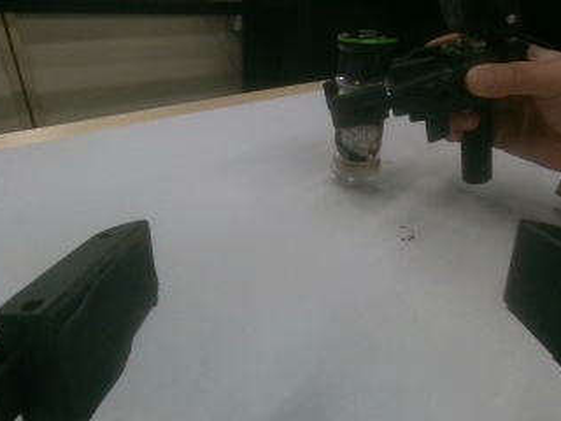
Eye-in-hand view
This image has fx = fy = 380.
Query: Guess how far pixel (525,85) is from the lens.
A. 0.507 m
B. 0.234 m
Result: B.
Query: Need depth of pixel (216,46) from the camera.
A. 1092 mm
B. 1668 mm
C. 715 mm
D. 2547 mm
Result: B.
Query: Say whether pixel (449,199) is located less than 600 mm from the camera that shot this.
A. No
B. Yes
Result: B.
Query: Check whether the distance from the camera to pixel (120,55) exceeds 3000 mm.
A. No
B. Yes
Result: A.
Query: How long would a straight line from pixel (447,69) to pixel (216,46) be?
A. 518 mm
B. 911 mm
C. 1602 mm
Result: C.
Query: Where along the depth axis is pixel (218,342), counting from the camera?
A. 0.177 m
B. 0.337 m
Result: A.
